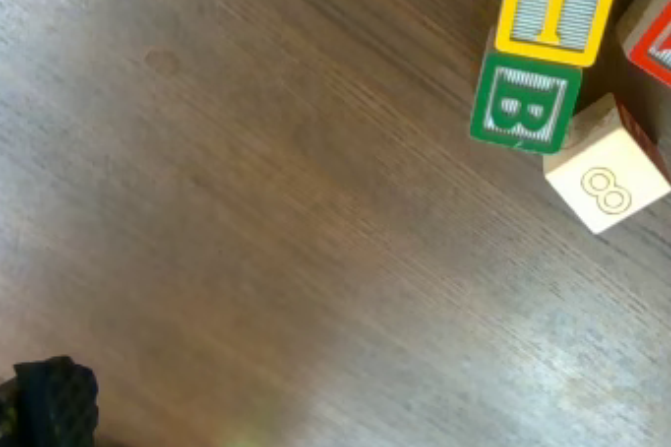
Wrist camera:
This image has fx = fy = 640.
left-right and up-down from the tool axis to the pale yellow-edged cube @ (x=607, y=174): 65 mm right, then 22 mm down.
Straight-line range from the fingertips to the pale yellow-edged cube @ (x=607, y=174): 133 mm.
